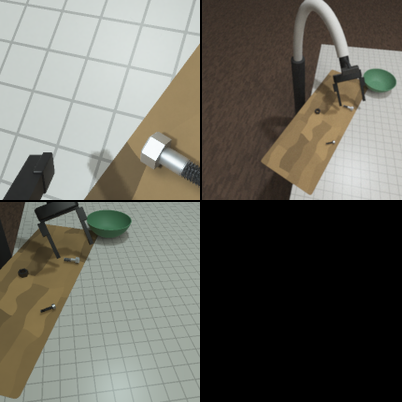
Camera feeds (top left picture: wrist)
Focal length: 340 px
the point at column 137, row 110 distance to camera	9.2 in
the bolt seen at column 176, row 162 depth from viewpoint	7.9 in
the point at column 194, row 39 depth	9.2 in
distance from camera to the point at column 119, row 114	9.4 in
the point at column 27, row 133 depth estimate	10.2 in
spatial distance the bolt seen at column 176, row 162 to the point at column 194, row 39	3.5 in
